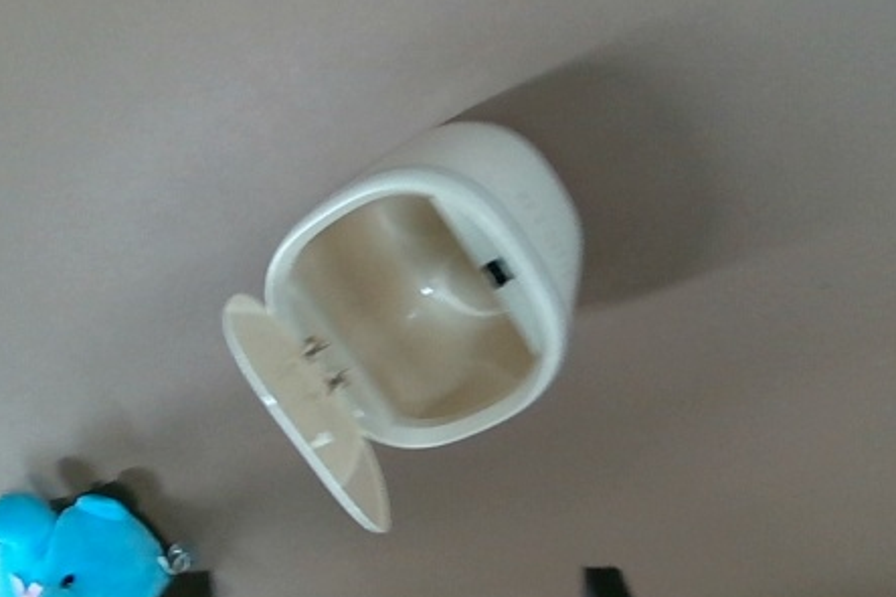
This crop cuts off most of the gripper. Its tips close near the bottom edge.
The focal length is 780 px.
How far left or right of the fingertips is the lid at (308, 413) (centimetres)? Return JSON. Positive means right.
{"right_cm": -6.0}
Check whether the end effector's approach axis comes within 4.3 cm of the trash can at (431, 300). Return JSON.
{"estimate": true}
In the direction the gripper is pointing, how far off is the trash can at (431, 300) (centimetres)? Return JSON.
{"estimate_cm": 30.1}
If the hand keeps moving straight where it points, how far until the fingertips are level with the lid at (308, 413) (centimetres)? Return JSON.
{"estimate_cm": 21.2}
